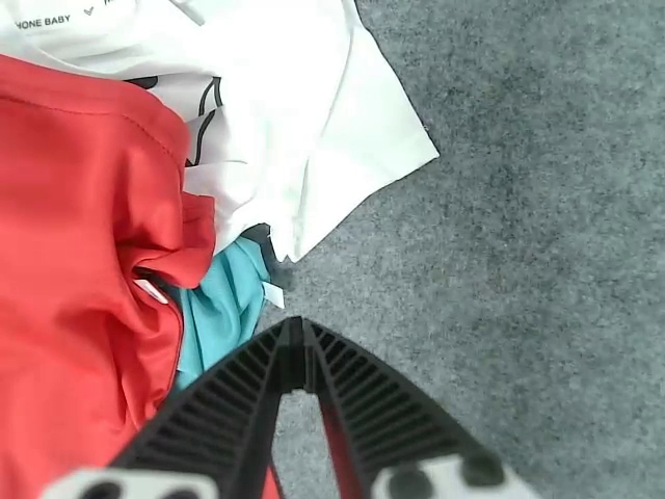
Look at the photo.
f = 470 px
Question: Where along the depth axis is the surface at x=596, y=384, counting from the camera (inches)? Roughly is fine.
Answer: approx. 10 inches

Question: Find the depth of the surface at x=652, y=51. (in inches) Roughly is fine.
Answer: approx. 9 inches

Question: Need the camera-distance difference: the surface at x=12, y=405 minus the surface at x=480, y=480. (in inches) Roughly is fine.
Answer: approx. 6 inches

Question: How much distance separates the camera from the surface at x=145, y=166 (inches)? Roughly is fine.
Answer: approx. 7 inches

Question: Tell me whether the surface at x=397, y=340 is closer to the camera than the surface at x=193, y=469.
Answer: no

Question: Determine the distance from the surface at x=480, y=480 to the surface at x=12, y=405. (in inches) Roughly is fine.
Answer: approx. 10 inches

